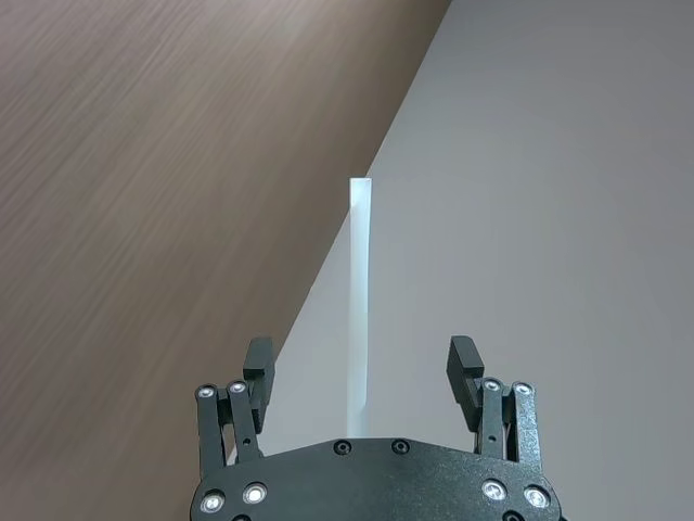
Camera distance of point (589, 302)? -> Approximately 0.61m
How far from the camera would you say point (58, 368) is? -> Approximately 0.39m
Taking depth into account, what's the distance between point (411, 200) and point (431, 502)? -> Approximately 0.76m
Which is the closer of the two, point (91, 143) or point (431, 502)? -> Point (431, 502)
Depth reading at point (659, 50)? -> Approximately 0.67m
